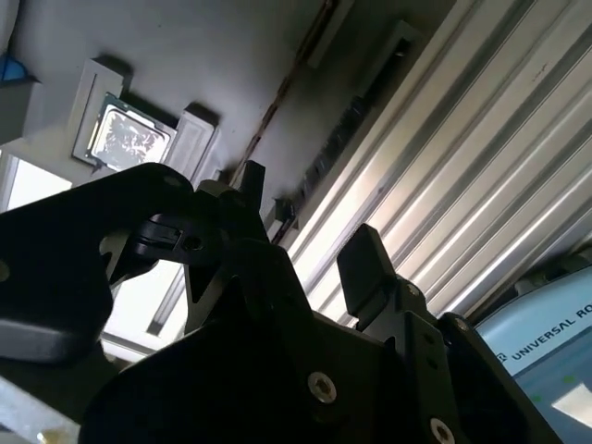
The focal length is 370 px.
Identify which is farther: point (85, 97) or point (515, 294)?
point (515, 294)

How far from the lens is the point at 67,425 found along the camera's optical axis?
0.054 meters

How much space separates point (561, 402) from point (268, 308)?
1.027ft

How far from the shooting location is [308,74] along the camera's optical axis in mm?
181

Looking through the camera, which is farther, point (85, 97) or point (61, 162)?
point (61, 162)

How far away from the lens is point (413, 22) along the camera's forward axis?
0.173m

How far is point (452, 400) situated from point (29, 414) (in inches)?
2.96

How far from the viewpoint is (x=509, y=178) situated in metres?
0.220

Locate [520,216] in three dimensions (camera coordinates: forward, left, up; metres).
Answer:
(0.232, -0.144, 0.003)

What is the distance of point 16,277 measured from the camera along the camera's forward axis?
0.061 m

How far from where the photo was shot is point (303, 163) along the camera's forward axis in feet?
0.668

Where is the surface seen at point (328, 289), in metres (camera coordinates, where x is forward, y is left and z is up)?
(0.258, -0.024, -0.048)

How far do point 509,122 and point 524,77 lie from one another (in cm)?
2.4

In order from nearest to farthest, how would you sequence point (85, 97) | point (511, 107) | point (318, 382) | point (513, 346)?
point (318, 382) → point (85, 97) → point (511, 107) → point (513, 346)

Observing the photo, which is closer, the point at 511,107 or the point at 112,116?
the point at 112,116

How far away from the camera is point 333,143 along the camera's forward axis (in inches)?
7.58

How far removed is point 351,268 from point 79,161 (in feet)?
0.504

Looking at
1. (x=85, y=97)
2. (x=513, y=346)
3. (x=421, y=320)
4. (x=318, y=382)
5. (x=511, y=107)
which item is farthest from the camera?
(x=513, y=346)

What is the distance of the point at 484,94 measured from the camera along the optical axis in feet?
0.642

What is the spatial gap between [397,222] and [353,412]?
0.583ft

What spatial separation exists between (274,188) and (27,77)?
134 millimetres

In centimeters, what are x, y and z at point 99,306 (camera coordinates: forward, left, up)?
(6.5, 3.5, -1.5)

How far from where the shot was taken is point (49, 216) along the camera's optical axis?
74mm
